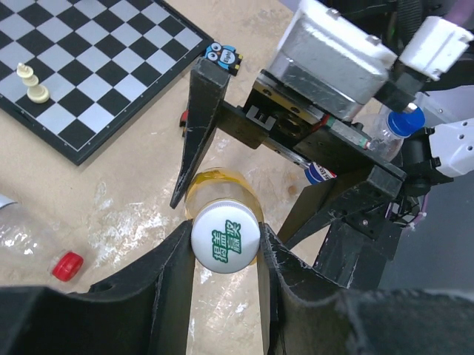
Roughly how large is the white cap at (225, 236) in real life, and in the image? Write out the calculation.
True size ~ 3.1 cm
Edge pixels: (225, 200), (225, 273)
Apparent size = 273 - 200 = 73 px
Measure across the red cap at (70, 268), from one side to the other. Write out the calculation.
True size ~ 2.4 cm
Edge pixels: (60, 260), (76, 273)
Apparent size = sqrt((76 - 60)**2 + (273 - 260)**2) = 21 px
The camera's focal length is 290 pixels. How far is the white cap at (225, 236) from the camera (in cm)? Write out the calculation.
Distance = focal length * true size / apparent size = 290 * 3.1 / 73 = 12.3 cm
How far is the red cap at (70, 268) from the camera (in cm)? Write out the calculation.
Distance = focal length * true size / apparent size = 290 * 2.4 / 21 = 33.1 cm
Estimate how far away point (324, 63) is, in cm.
10.9
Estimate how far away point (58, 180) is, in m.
0.39
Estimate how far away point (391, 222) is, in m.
0.51
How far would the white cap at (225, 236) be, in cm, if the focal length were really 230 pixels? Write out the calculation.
Distance = focal length * true size / apparent size = 230 * 3.1 / 73 = 9.8 cm
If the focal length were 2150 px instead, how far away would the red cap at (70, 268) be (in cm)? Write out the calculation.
Distance = focal length * true size / apparent size = 2150 * 2.4 / 21 = 245.7 cm
